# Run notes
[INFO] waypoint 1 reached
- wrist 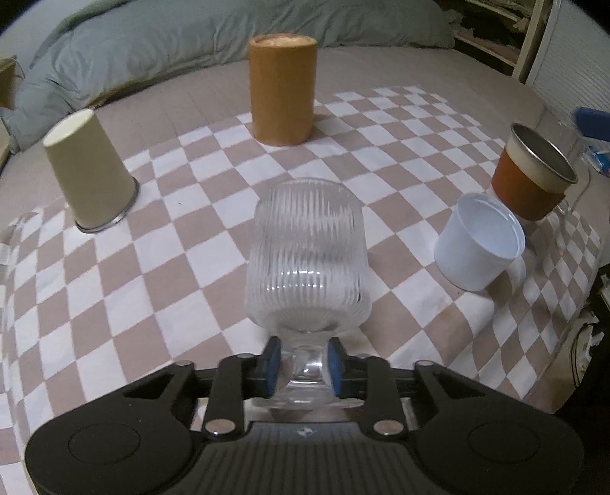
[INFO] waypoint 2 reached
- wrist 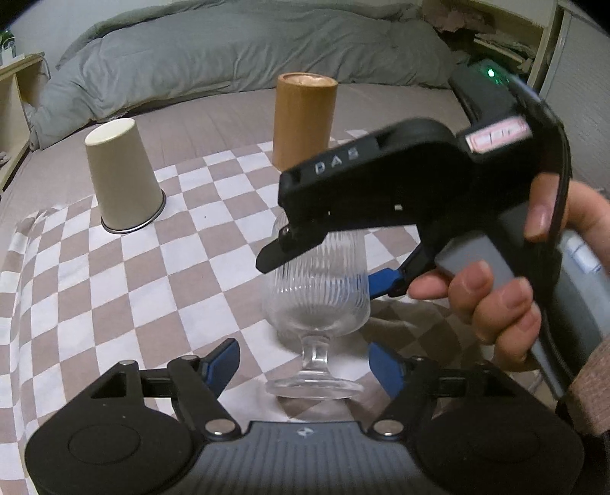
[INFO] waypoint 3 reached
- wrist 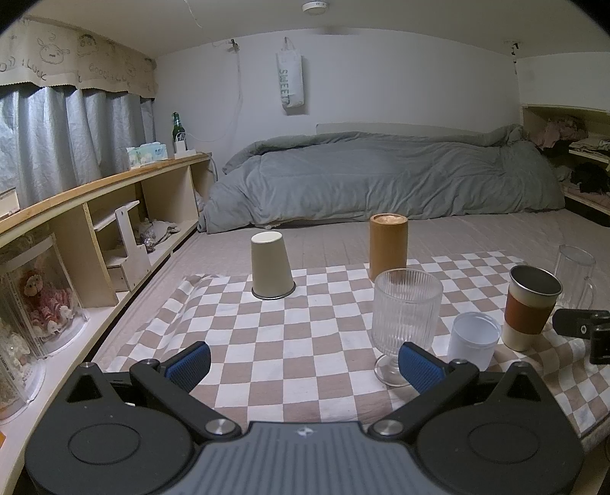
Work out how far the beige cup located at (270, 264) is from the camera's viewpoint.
roughly 19.5 inches
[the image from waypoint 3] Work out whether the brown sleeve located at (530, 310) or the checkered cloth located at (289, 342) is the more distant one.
the checkered cloth
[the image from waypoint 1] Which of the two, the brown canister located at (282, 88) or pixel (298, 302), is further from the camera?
the brown canister located at (282, 88)
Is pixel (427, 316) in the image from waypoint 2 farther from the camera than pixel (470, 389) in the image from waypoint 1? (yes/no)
yes
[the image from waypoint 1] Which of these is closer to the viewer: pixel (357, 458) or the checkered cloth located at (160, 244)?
pixel (357, 458)
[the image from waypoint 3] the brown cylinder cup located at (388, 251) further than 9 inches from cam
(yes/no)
yes
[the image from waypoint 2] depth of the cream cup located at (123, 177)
roughly 8.9 inches
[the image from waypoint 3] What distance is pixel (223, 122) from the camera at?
roughly 50.8 inches
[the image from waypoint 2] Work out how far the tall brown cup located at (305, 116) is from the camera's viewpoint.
roughly 11.0 inches
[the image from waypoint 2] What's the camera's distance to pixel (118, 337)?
roughly 7.6 inches
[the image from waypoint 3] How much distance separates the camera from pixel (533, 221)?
roughly 38.5 inches
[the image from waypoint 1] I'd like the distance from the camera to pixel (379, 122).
roughly 13.3 inches
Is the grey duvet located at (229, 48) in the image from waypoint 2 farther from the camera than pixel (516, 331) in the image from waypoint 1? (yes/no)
yes
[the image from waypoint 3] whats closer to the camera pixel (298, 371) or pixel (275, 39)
pixel (298, 371)
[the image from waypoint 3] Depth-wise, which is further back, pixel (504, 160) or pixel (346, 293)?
pixel (504, 160)
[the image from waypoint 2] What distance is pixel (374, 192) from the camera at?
roughly 4.7 inches
